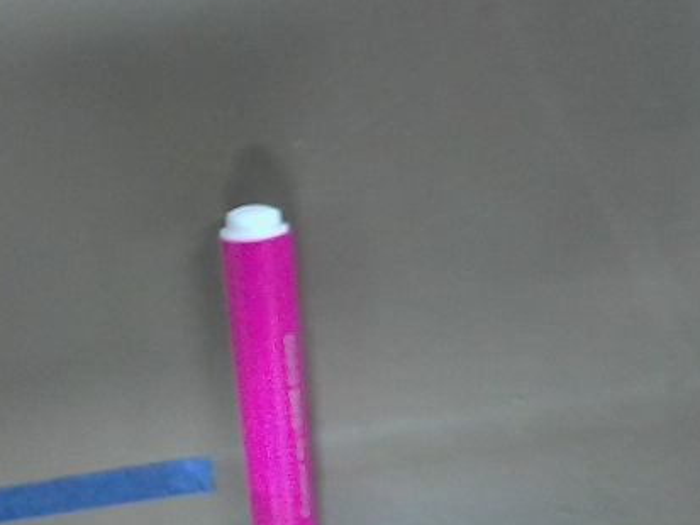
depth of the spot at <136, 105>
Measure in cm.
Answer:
17.6 centimetres.
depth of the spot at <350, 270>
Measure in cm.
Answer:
18.3 centimetres.
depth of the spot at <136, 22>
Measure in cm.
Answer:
17.2 centimetres.
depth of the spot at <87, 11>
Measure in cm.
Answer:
17.2 centimetres.
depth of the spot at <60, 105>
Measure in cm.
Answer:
17.7 centimetres.
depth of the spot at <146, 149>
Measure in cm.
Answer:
17.9 centimetres.
